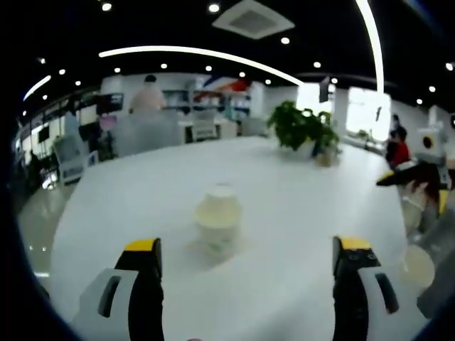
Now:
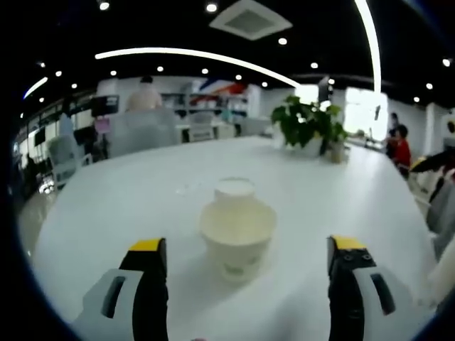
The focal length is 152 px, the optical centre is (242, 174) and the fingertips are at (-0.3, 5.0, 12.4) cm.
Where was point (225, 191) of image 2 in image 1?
[214, 194]
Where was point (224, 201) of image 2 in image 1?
[213, 202]
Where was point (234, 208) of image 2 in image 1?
[223, 209]
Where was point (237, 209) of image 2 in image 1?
[226, 211]
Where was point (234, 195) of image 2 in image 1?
[222, 197]
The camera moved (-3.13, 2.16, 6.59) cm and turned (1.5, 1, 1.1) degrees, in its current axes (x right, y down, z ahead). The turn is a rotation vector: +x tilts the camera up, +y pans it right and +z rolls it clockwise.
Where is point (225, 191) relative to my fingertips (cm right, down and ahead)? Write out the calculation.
Match in image 1: (214, 194)
Lens distortion: too large to triangulate
Estimated depth ≈ 17.5 cm
Right of the camera = (x - centre x) × depth / focal length = (225 - 242) × 17.5 / 152 = -2.0 cm
Down from the camera = (y - centre y) × depth / focal length = (191 - 174) × 17.5 / 152 = 2.0 cm
From the fingertips = (right, down, depth) - fingertips = (-2.0, 2.0, 17.5) - (-0.3, 5.0, 12.4) = (-1.7, -3.0, 5.1) cm
Between the fingers? no
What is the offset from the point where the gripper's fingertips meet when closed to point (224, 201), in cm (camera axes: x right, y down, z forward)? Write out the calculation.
Match in image 1: (213, 202)
Lens distortion: too large to triangulate
Estimated depth ≈ 15.8 cm
Right of the camera = (x - centre x) × depth / focal length = (224 - 242) × 15.8 / 152 = -1.9 cm
Down from the camera = (y - centre y) × depth / focal length = (201 - 174) × 15.8 / 152 = 2.8 cm
From the fingertips = (right, down, depth) - fingertips = (-1.9, 2.8, 15.8) - (-0.3, 5.0, 12.4) = (-1.6, -2.2, 3.4) cm
Between the fingers? no
